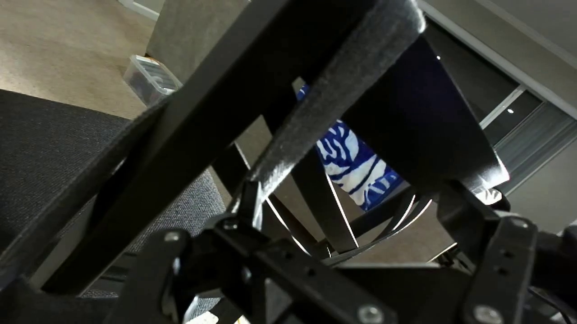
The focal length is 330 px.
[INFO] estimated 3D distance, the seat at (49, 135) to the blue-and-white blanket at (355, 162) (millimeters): 1100
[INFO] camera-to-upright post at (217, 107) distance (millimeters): 132
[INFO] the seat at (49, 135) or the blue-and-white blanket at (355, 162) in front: seat
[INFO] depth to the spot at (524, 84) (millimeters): 3668
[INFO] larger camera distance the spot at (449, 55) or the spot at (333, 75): spot at (449, 55)
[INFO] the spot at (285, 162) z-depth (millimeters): 152
